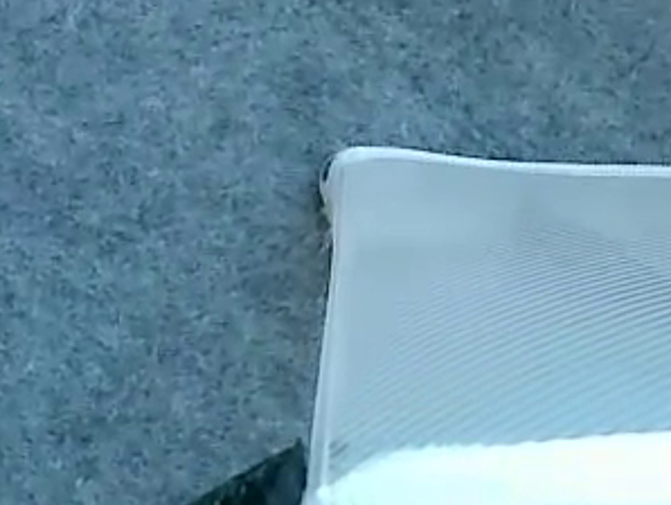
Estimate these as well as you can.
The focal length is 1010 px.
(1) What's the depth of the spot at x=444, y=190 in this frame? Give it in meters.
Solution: Roughly 0.279 meters from the viewpoint.
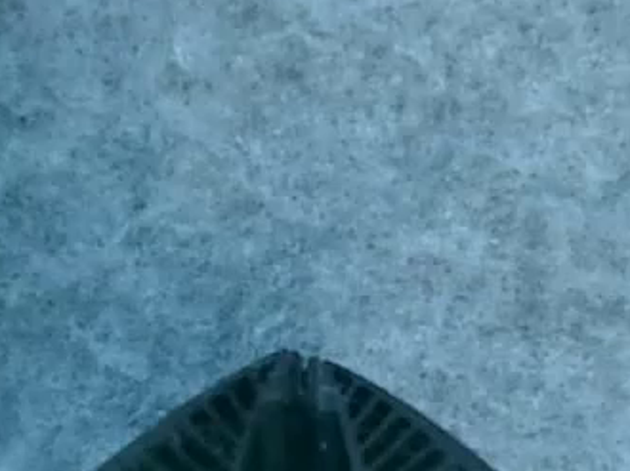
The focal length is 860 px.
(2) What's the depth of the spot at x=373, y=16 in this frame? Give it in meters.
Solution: Roughly 0.143 meters from the viewpoint.
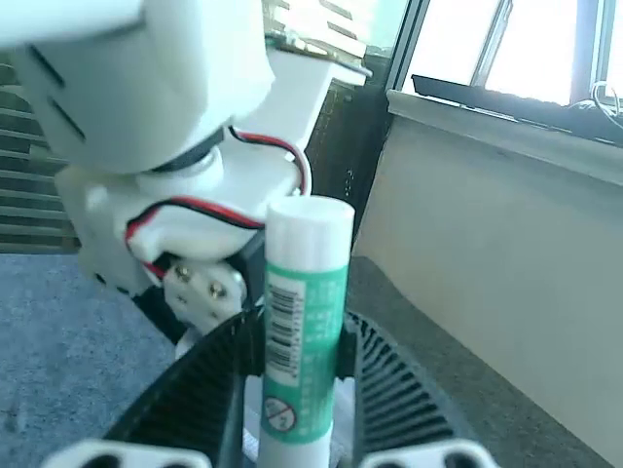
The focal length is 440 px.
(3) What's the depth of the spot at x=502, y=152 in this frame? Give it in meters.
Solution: Roughly 0.503 meters from the viewpoint.
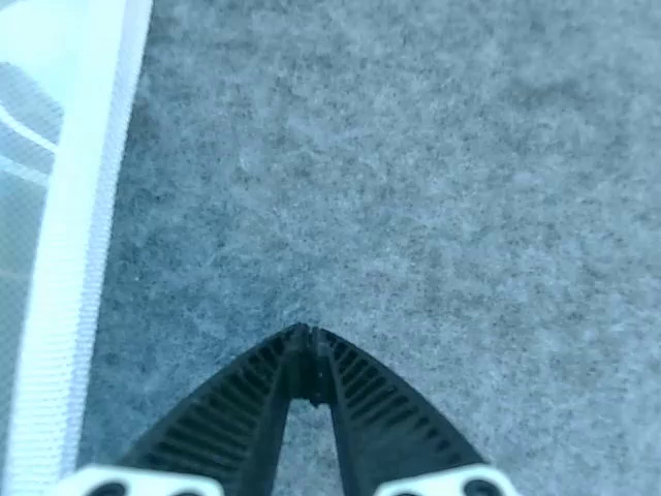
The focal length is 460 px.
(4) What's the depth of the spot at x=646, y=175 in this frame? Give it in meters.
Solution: Roughly 0.144 meters from the viewpoint.
